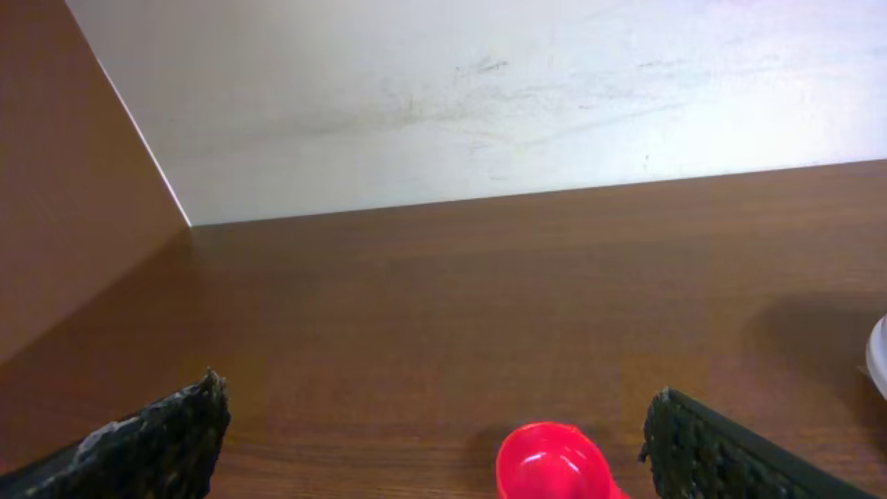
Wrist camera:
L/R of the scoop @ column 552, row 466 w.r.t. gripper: right
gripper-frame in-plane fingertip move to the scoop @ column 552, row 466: 6.3 cm right, 15.4 cm down
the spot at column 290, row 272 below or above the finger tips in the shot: above
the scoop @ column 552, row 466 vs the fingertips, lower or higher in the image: lower
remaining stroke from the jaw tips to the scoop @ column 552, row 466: 10.7 cm
